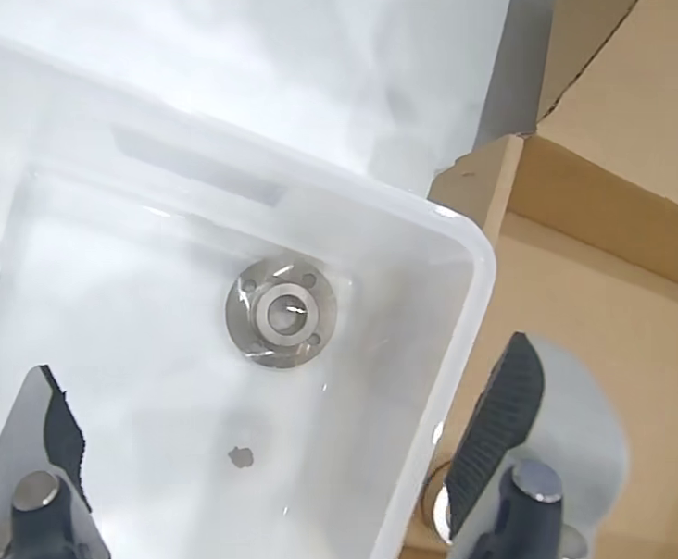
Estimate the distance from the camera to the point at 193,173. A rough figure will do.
21 cm
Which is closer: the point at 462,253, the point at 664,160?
The point at 462,253
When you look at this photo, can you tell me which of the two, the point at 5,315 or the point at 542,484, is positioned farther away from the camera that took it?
The point at 5,315
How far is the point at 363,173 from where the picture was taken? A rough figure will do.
24 cm
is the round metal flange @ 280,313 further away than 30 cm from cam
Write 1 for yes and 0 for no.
0
